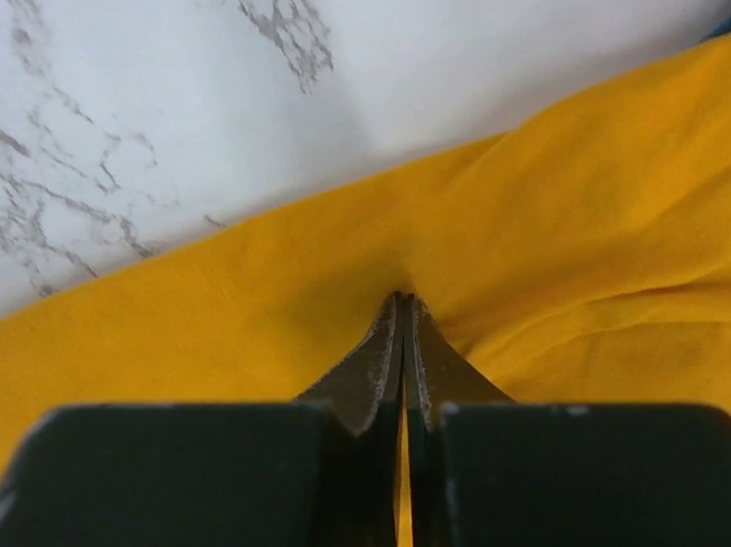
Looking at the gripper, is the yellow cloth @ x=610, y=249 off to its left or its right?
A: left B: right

B: right

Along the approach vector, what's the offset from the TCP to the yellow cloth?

0.5 inches.

